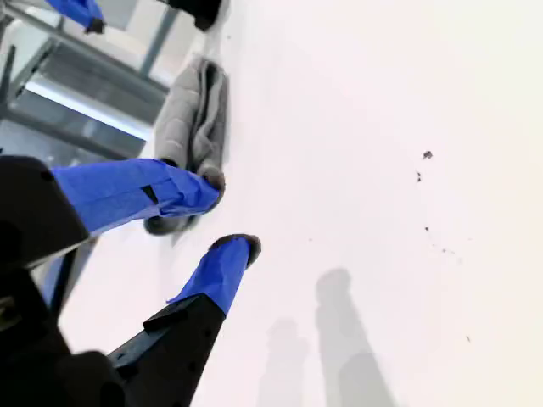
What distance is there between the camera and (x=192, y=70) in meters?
0.360

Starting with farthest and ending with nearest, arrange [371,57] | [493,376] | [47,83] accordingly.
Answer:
[47,83], [371,57], [493,376]

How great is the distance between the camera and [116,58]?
215.1 cm

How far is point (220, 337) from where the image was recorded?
0.741ft

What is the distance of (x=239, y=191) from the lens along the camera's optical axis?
0.279 m

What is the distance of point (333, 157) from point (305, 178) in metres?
0.022

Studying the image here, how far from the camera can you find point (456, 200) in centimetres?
12.9

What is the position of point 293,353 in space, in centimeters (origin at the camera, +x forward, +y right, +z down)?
(17.0, 0.8, 6.6)

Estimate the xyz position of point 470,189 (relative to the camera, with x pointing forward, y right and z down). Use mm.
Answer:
(126, 64, -4)

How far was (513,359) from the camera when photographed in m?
0.099

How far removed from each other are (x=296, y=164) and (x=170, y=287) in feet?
0.566

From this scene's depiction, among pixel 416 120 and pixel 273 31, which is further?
pixel 273 31

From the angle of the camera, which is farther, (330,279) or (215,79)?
(215,79)

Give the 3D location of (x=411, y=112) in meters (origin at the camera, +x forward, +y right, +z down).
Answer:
(0.161, 0.057, -0.038)

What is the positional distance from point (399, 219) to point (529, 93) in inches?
2.28

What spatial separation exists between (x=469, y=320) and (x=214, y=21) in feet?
1.718

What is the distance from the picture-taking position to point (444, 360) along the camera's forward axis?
0.374ft

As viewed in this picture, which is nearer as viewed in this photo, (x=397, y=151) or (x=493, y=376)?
(x=493, y=376)

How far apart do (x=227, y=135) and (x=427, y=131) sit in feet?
0.733

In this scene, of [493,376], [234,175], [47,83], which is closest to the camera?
[493,376]

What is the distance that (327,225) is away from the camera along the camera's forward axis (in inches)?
7.10

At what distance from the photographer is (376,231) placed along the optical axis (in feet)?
0.505

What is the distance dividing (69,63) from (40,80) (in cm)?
17.5
